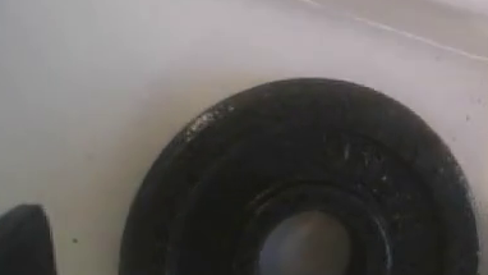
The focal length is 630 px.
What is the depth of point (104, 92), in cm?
16.3
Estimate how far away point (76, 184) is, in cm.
16.3
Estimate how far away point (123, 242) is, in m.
0.156
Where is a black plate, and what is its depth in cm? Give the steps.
Position in the image: (307, 134)
Opposite edges: (119, 261), (477, 261)
Span in the image = 477 - 119 = 358 px
Actual span: about 9.2 cm
Depth = focal length * actual span / span in the image = 630 * 9.2 / 358 = 16.2 cm
